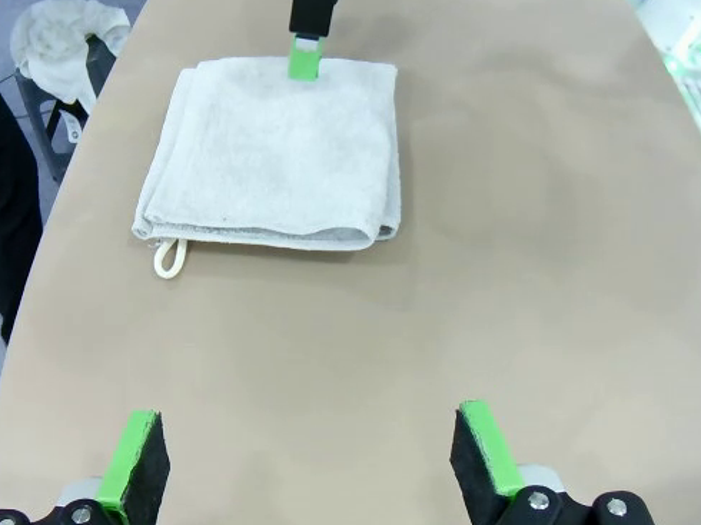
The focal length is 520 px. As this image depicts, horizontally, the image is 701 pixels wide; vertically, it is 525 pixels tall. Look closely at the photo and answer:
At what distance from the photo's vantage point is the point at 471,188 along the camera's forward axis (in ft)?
1.271

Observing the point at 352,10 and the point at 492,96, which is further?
the point at 352,10

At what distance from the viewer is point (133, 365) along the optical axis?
0.308 m

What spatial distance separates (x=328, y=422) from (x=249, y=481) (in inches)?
2.29

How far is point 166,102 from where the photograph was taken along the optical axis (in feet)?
1.396

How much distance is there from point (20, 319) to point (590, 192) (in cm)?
45.0

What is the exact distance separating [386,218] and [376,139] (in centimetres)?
6.7

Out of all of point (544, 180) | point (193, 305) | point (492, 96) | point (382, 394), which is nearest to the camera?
point (382, 394)

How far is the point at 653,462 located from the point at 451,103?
12.84 inches

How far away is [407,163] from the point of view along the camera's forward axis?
15.60 inches

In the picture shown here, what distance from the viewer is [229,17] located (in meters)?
0.490

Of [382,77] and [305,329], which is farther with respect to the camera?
[382,77]

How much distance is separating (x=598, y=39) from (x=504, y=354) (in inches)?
16.03

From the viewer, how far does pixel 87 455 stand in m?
0.277

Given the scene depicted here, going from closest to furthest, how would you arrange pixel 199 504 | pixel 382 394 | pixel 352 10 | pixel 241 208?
pixel 199 504
pixel 382 394
pixel 241 208
pixel 352 10

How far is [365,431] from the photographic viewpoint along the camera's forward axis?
0.971 feet

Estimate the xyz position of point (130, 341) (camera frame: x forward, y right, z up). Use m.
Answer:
(0.316, -0.143, -0.051)

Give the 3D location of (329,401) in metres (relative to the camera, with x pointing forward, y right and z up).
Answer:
(0.304, -0.012, -0.083)

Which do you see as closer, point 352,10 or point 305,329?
point 305,329

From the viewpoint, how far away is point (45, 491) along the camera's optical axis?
10.32 inches

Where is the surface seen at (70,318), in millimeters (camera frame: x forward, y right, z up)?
(321, -192, -38)

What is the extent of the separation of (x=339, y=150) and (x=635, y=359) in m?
0.265

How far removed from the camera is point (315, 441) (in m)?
0.292
